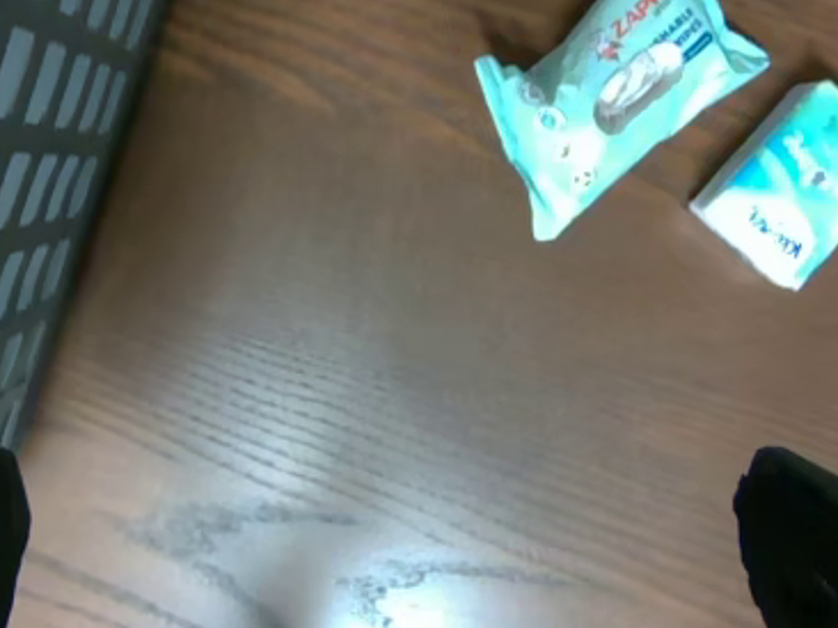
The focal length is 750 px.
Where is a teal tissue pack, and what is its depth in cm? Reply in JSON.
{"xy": [651, 58], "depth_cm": 29.7}
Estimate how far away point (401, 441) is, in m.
0.348
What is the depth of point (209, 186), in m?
0.350
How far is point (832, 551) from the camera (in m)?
0.072
